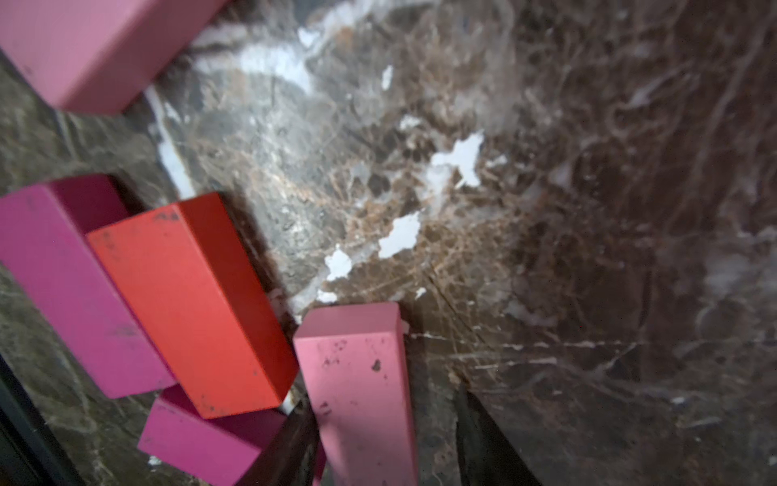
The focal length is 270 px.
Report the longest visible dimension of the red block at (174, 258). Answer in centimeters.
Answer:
Approx. 6.0 centimetres
